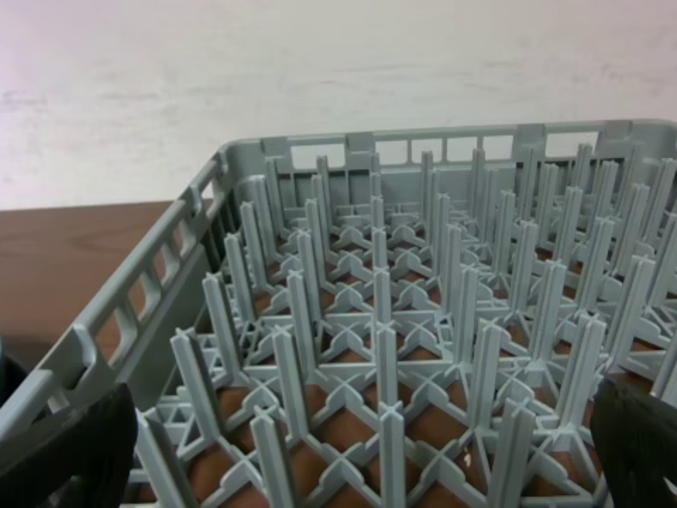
the rack at 392,339 L/R = Right
the rack at 392,339 distance to camera = 23.7 centimeters
